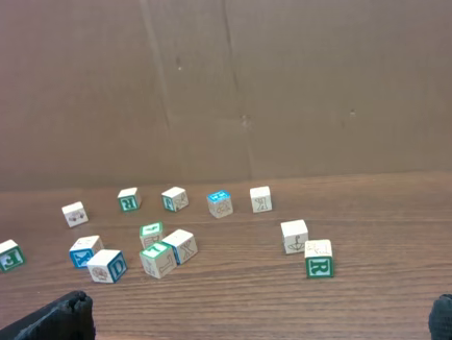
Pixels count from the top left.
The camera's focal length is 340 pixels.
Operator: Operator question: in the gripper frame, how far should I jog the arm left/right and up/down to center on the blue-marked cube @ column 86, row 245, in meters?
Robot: left by 0.251 metres and down by 0.192 metres
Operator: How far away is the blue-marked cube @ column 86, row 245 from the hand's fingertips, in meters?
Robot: 0.441 metres
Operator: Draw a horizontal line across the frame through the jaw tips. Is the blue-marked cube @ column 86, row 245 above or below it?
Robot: above
